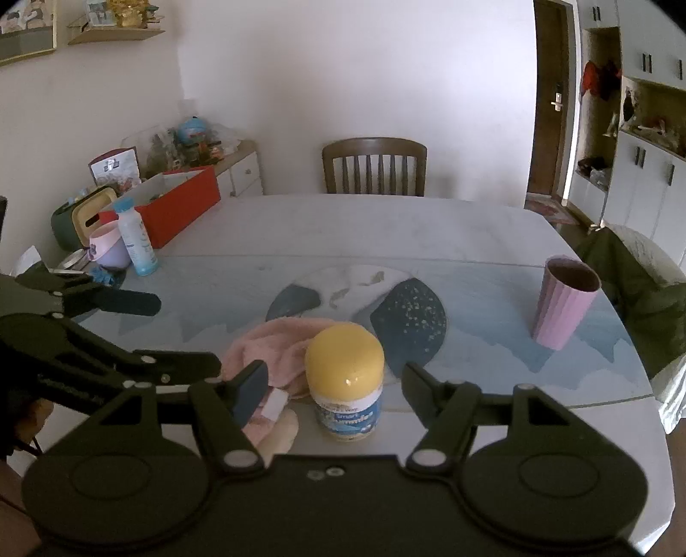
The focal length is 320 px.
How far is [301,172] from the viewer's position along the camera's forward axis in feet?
4.738

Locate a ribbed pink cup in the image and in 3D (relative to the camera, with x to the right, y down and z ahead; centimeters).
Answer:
(566, 304), at (26.2, 1.4, 29.4)

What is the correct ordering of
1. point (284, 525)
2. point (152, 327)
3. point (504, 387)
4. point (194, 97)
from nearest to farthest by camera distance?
point (284, 525) → point (504, 387) → point (152, 327) → point (194, 97)

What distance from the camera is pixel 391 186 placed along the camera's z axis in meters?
1.405

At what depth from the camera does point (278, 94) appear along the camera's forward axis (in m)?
1.225

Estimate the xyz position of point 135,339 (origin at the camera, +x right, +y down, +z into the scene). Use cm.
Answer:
(-30.5, 7.3, 41.5)

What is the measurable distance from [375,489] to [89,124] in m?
1.229

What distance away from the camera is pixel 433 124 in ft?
4.030

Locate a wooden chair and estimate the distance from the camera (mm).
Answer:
(375, 167), 1371 mm

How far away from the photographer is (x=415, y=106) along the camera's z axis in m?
1.192

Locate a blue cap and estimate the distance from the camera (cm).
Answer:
(124,205), 48.4 cm

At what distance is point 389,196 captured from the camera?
77.1cm

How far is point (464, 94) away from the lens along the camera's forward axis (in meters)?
1.115

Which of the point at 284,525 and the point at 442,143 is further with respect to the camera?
the point at 442,143

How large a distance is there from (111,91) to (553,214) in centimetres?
324.3

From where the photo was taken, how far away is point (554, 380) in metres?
0.305

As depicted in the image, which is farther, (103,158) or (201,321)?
(103,158)

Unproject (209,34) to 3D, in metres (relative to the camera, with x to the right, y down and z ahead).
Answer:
(-0.592, -1.206, 1.036)

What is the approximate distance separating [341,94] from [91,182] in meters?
1.056

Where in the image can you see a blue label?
(349, 419)

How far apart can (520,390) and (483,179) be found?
5.010 ft

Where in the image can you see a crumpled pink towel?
(275,343)

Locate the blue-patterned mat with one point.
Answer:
(472, 291)
